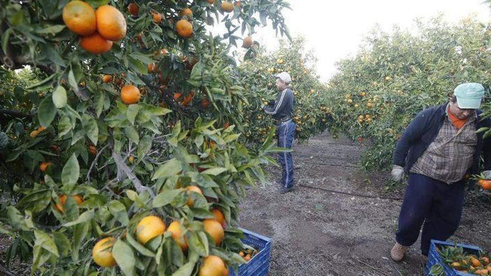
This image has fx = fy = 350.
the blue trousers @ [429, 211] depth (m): 3.26
